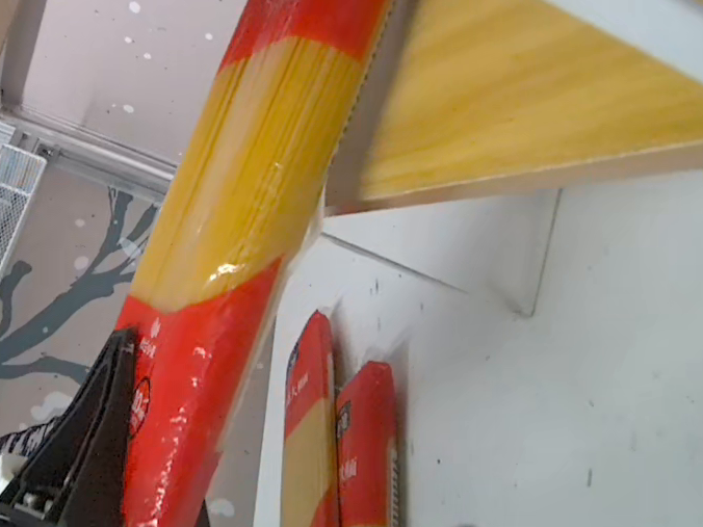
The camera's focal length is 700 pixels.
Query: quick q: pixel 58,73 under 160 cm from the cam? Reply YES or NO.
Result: YES
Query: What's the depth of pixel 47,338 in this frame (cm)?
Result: 75.9 cm
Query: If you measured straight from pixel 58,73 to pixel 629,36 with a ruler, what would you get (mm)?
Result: 811 mm
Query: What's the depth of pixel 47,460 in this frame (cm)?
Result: 26.3 cm
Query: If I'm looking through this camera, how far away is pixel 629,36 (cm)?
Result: 10.0 cm
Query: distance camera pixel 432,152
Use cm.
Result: 24.0 cm
